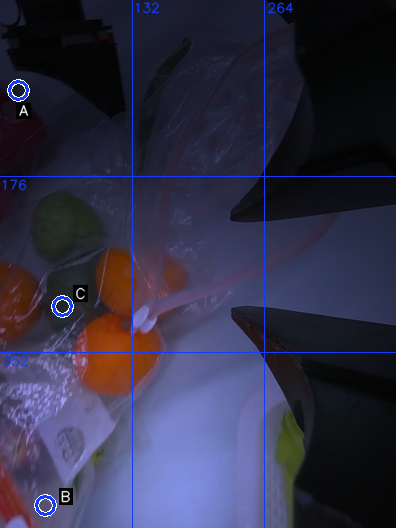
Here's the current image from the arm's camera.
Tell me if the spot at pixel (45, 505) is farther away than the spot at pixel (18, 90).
No
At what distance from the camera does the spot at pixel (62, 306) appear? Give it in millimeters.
Approximately 288 mm
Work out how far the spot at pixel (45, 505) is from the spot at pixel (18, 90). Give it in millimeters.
Approximately 407 mm
